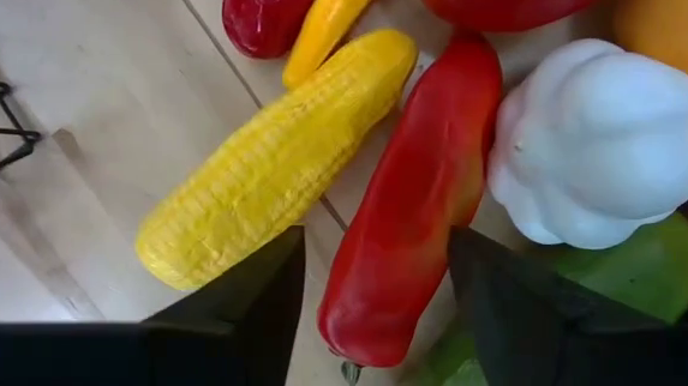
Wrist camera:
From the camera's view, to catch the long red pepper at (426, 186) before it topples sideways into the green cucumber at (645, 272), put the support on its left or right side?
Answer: right
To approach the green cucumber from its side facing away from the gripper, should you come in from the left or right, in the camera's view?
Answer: right
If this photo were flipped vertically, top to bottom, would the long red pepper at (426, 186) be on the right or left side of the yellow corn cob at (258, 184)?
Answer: right
